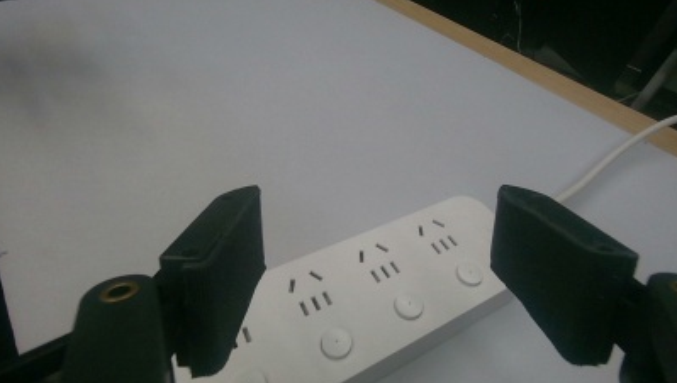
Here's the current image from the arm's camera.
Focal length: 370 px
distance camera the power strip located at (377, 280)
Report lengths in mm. 197
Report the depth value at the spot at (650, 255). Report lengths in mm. 269
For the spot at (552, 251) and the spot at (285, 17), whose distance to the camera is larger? spot at (285, 17)
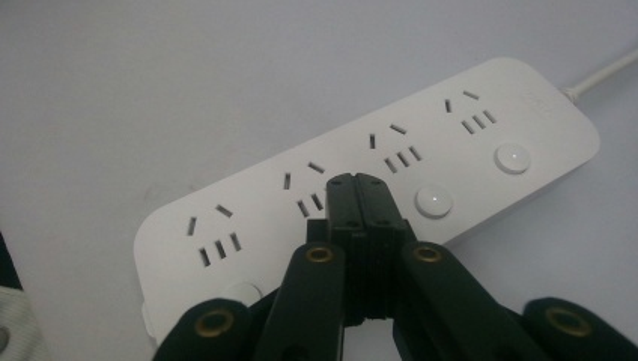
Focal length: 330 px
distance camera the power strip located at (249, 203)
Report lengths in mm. 134
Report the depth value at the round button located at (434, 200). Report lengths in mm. 132
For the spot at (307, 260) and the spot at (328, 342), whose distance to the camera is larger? spot at (307, 260)
